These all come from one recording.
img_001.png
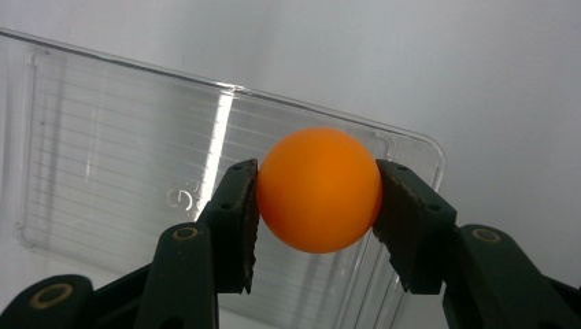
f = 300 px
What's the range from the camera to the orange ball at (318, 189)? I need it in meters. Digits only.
0.072

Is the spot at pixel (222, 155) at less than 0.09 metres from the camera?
No

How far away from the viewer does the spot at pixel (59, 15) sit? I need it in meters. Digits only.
0.194

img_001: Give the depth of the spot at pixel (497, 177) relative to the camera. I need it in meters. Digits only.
0.168

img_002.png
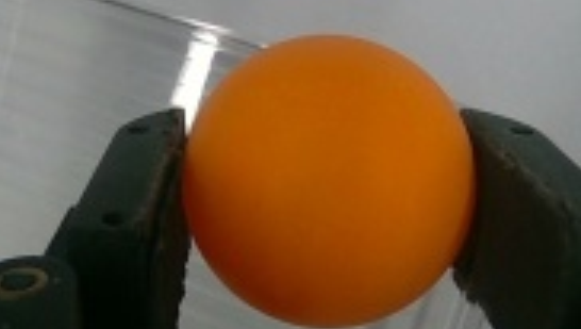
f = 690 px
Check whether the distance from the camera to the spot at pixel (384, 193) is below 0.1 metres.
Yes

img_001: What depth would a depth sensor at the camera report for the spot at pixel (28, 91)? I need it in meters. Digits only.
0.207

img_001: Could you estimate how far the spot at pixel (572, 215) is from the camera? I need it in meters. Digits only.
0.166

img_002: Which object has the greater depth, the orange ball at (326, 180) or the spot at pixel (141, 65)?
spot at pixel (141, 65)

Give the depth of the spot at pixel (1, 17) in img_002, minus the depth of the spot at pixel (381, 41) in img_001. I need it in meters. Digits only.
0.113

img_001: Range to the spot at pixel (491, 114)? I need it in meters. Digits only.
0.164

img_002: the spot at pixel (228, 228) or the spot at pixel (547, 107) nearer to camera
spot at pixel (228, 228)

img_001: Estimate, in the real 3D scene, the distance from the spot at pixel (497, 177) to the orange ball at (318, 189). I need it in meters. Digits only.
0.148

